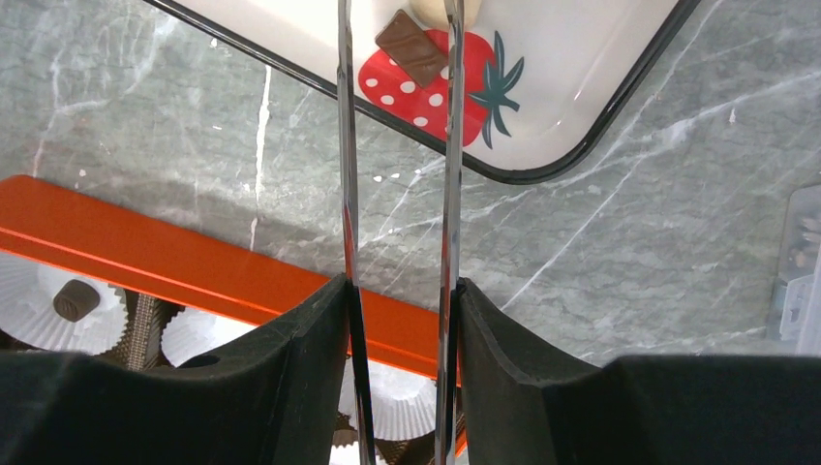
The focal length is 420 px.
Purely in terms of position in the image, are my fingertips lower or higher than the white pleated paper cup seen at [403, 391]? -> higher
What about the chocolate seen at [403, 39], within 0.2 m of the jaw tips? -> yes
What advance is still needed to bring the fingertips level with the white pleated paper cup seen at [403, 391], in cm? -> 3.0
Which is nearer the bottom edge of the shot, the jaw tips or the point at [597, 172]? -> the jaw tips
